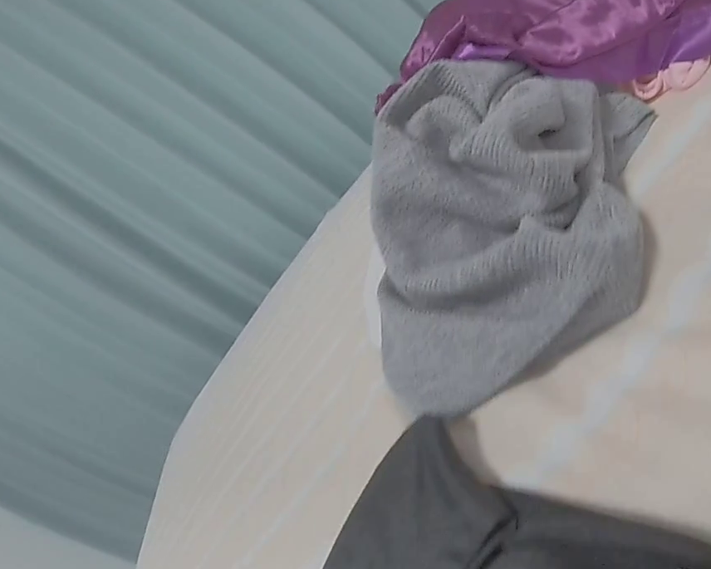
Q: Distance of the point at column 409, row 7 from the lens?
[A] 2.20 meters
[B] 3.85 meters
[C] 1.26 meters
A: [C]
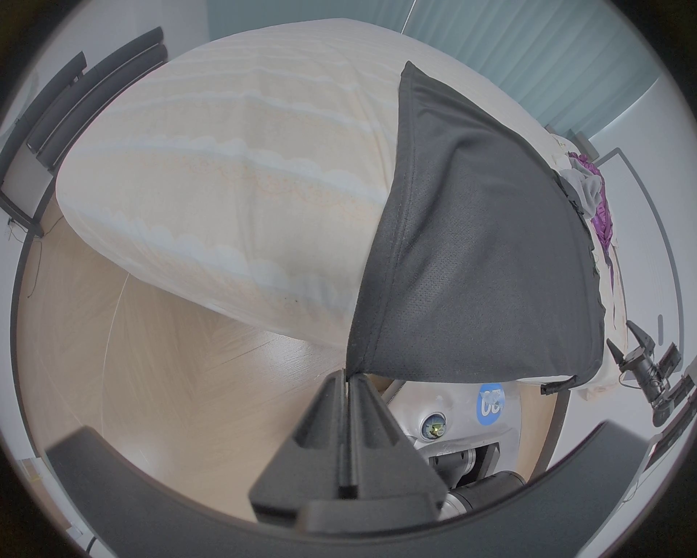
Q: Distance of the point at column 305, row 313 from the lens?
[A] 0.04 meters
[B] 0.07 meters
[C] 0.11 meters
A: [C]
